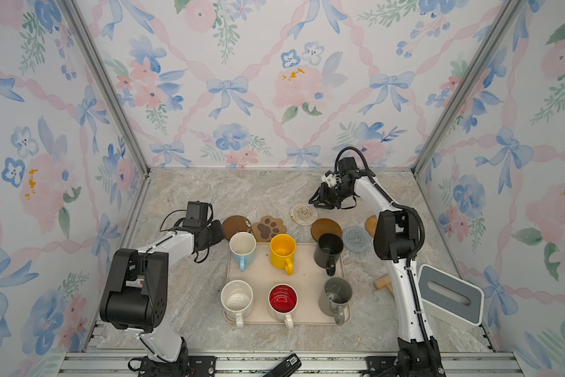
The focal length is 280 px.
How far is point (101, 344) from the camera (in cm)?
79.9
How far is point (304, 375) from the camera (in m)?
0.762
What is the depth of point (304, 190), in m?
1.161
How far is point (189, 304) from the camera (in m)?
0.871
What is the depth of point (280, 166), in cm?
125.8
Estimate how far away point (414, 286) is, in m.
0.686
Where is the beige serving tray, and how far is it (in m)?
(262, 273), 0.940 m
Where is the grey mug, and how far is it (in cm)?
(335, 293), 87.2 cm
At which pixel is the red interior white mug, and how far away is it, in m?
(283, 298), 0.866 m
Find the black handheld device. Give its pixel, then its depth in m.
(292, 362), 0.736 m
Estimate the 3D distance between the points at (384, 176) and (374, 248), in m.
0.548
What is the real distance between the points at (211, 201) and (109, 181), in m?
0.366
